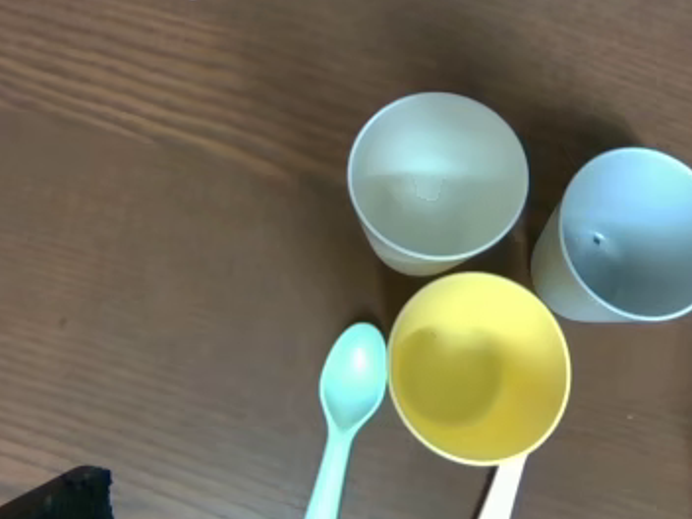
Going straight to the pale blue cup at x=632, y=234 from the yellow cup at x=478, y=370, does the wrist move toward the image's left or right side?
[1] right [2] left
[1] right

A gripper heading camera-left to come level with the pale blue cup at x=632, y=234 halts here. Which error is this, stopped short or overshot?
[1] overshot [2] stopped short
[1] overshot

